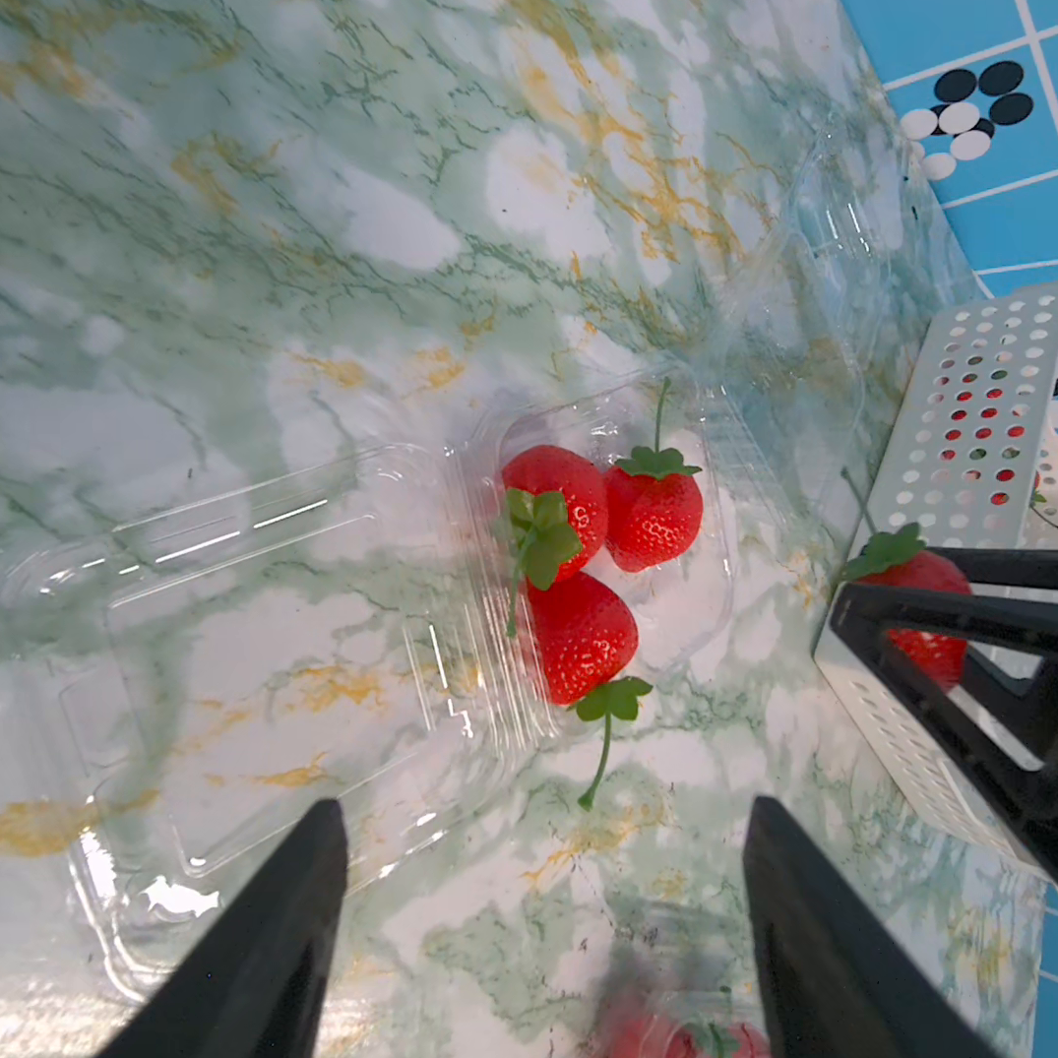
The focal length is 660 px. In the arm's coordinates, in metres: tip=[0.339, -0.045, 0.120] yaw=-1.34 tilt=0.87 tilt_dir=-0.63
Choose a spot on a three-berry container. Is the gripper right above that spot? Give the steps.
Three-berry container: at (276, 649)
Spot straight below the gripper: (265, 683)
Offset right in the image ~ 0.003 m
Offset up in the image ~ 0.008 m
Image right, in the arm's axes = (cos(yaw), sin(yaw)) = (cos(-1.34), sin(-1.34)) = (0.229, -0.973)
Image up, in the arm's axes = (-sin(yaw), cos(yaw)) = (0.973, 0.229)
Move = offset right * image right + offset up * image up = 0.003 * (0.229, -0.973) + 0.008 * (0.973, 0.229) = (0.008, -0.001) m
New position = tip + move = (0.339, -0.045) + (0.008, -0.001) = (0.347, -0.046) m
Length of the move = sqrt(0.008**2 + (-0.001)**2) = 0.008 m
Lined up (within 0.02 m)? 0.008 < 0.02, so yes
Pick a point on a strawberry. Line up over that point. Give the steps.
Strawberry: at (655, 505)
Spot straight below the gripper: (265, 683)
Offset right in the image ~ 0.121 m
Offset up in the image ~ 0.042 m
Image right, in the arm's axes = (cos(yaw), sin(yaw)) = (cos(-1.34), sin(-1.34)) = (0.229, -0.973)
Image up, in the arm's axes = (-sin(yaw), cos(yaw)) = (0.973, 0.229)
Move = offset right * image right + offset up * image up = 0.121 * (0.229, -0.973) + 0.042 * (0.973, 0.229) = (0.069, -0.108) m
New position = tip + move = (0.339, -0.045) + (0.069, -0.108) = (0.408, -0.153) m
Length of the move = sqrt(0.069**2 + (-0.108)**2) = 0.128 m
Already lined up (within 0.02 m)? 0.128 >= 0.02, so no
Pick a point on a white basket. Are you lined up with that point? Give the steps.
White basket: at (1004, 341)
Spot straight below the gripper: (265, 683)
Offset right in the image ~ 0.426 m
Offset up in the image ~ 0.133 m
Image right, in the arm's axes = (cos(yaw), sin(yaw)) = (cos(-1.34), sin(-1.34)) = (0.229, -0.973)
Image up, in the arm's axes = (-sin(yaw), cos(yaw)) = (0.973, 0.229)
Move = offset right * image right + offset up * image up = 0.426 * (0.229, -0.973) + 0.133 * (0.973, 0.229) = (0.227, -0.384) m
New position = tip + move = (0.339, -0.045) + (0.227, -0.384) = (0.566, -0.429) m
Length of the move = sqrt(0.227**2 + (-0.384)**2) = 0.446 m
Lined up (within 0.02 m)? 0.446 >= 0.02, so no
